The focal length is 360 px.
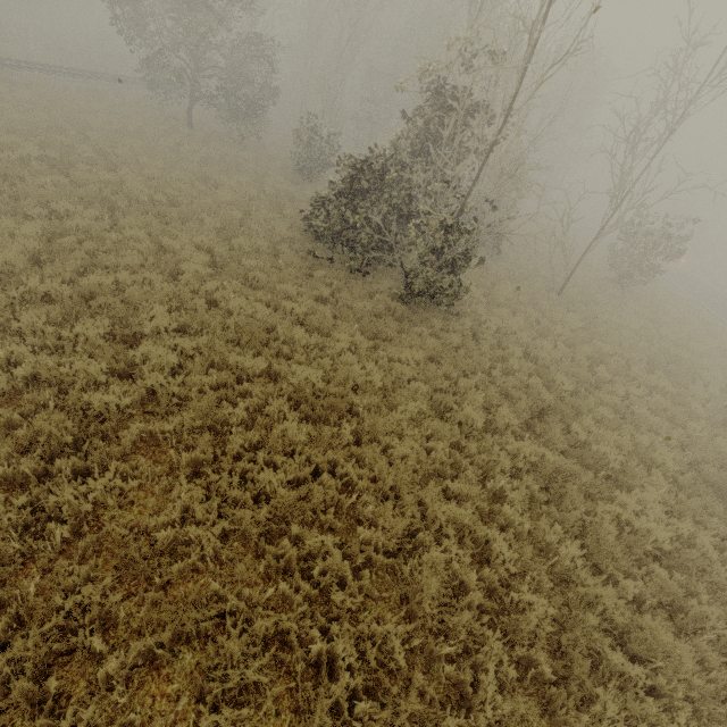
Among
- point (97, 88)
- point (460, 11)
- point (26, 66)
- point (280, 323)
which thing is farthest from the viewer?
point (460, 11)

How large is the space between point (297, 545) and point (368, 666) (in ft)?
5.24

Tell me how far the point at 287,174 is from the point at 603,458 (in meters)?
21.2

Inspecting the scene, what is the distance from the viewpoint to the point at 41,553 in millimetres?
3932

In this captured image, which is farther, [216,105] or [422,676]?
[216,105]

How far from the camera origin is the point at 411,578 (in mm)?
4633

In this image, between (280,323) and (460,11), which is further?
(460,11)

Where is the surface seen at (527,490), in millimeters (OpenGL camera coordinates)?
(2948, -2274, -6527)

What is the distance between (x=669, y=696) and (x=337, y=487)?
4.98 metres

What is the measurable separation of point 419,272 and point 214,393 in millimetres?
6560

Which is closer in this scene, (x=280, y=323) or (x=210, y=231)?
(x=280, y=323)

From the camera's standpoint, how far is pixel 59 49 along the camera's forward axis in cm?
3186

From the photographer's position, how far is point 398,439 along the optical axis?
7016 mm

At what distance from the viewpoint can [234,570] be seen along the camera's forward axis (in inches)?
173

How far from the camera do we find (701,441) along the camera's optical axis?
31.8 ft

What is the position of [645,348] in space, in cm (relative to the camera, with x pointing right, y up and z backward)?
(1103, 60, -1420)

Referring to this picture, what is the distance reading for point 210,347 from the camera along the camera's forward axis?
739cm

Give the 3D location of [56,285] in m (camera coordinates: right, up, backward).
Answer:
(-5.82, 1.47, -6.88)

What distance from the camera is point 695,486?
8.01m

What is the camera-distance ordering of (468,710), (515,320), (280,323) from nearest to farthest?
(468,710), (280,323), (515,320)

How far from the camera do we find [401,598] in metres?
4.84

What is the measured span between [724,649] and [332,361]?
788 cm

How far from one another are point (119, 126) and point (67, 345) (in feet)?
57.1
